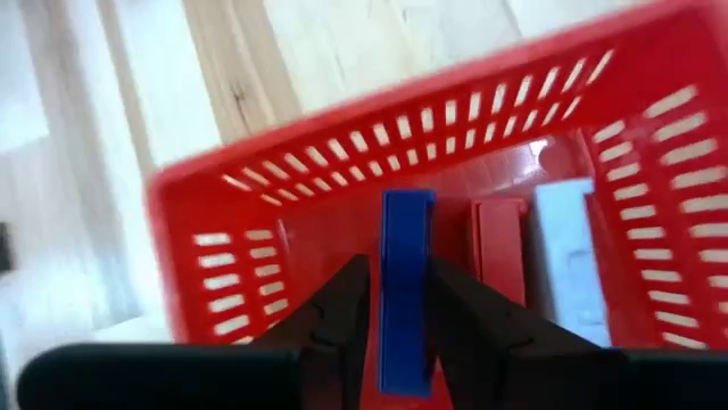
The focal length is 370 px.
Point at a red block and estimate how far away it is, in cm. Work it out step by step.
Position in the image: (498, 246)
Endpoints: (471, 251), (522, 251)
Apparent size = 522 − 471 = 51 px
Physical size ≈ 1.5 cm
Distance = focal length × physical size / apparent size = 370 × 1.5 / 51 = 10.9 cm
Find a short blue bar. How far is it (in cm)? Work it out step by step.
Position in the image: (406, 246)
Endpoints: (380, 292), (423, 293)
Apparent size = √((423 − 380)² + (293 − 292)²) = 43 px
Physical size ≈ 1.2 cm
Distance = focal length × physical size / apparent size = 370 × 1.2 / 43 = 10.3 cm
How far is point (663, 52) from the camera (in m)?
0.093
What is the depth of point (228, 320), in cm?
11.8
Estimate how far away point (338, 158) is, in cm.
12.0
